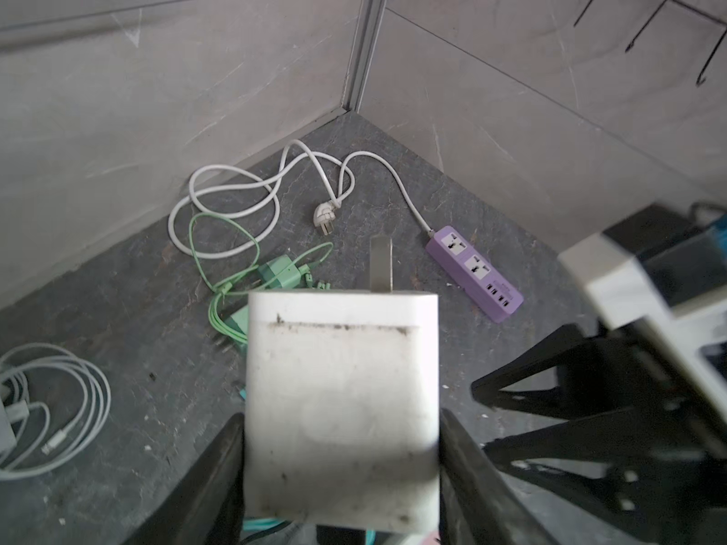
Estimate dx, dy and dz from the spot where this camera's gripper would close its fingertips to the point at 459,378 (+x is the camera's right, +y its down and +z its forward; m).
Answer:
(0.134, 0.084, 0.329)

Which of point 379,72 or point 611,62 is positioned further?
point 379,72

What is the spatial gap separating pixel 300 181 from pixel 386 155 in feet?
0.671

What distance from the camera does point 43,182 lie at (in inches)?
11.92

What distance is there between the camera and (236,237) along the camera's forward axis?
43.6 centimetres

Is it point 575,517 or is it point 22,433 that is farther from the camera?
point 575,517

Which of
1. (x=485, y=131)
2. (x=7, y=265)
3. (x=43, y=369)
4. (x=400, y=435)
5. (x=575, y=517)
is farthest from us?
(x=485, y=131)

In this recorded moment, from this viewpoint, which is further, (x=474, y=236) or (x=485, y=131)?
(x=485, y=131)

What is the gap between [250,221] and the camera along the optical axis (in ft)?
1.501

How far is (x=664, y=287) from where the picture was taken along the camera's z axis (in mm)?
134

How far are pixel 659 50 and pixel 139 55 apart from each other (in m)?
0.668

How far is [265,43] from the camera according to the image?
434 mm

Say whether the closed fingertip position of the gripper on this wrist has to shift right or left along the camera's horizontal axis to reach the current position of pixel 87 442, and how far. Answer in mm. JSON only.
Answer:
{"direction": "left", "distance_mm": 256}

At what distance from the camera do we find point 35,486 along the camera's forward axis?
0.849 ft

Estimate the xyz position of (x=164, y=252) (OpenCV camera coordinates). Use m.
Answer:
(-0.271, -0.026, 0.395)

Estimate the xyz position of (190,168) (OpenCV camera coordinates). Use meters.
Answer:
(-0.271, -0.152, 0.450)

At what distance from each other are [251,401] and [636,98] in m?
0.652

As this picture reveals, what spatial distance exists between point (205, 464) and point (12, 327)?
41.8 cm

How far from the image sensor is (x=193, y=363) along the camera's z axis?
341 millimetres

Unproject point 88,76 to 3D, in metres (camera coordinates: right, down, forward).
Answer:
(-0.280, -0.186, 0.281)

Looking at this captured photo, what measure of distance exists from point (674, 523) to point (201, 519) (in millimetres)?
215

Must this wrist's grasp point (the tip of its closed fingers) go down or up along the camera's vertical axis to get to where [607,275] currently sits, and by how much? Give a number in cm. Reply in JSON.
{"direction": "up", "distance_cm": 4.6}

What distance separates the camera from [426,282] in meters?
0.492

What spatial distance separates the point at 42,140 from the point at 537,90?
0.694m

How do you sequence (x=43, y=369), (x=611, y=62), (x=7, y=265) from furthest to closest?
(x=611, y=62), (x=7, y=265), (x=43, y=369)

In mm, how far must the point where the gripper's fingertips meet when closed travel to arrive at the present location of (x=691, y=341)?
154

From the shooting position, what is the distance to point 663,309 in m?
0.138
